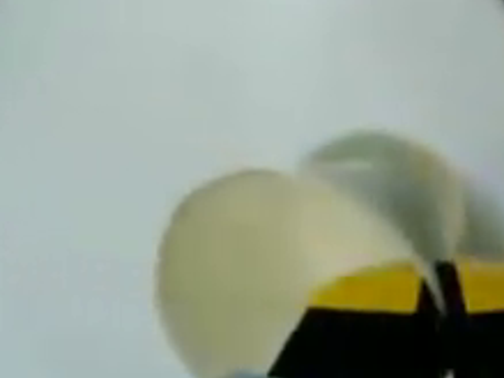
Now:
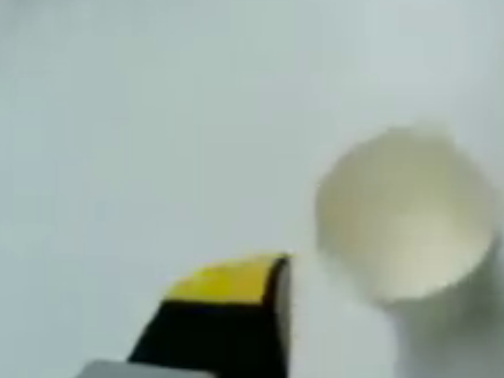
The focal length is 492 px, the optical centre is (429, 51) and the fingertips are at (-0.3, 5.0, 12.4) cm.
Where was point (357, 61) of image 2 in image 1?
[243, 40]
